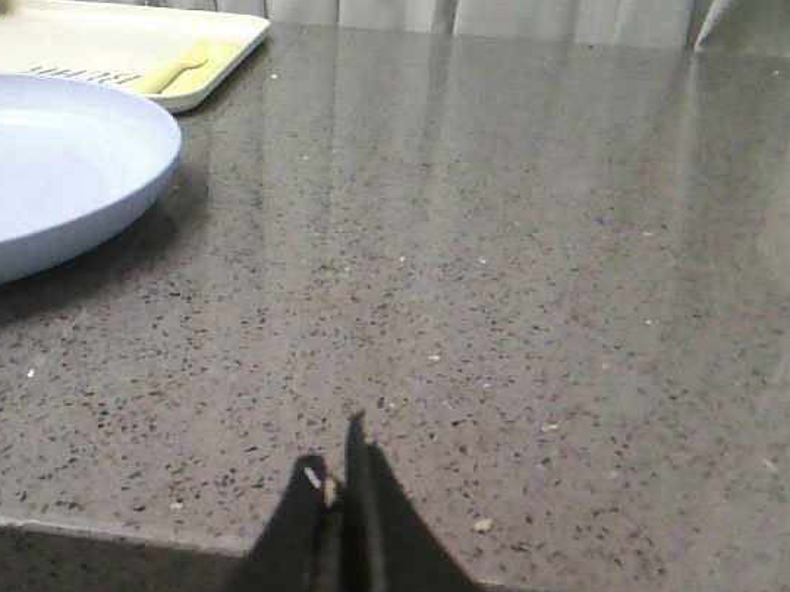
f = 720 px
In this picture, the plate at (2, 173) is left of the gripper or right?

Left.

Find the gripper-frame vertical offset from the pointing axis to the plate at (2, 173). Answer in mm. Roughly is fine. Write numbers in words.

Up: nine millimetres.

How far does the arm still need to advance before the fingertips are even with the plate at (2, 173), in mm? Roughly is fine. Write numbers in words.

Two hundred fifty-six millimetres.

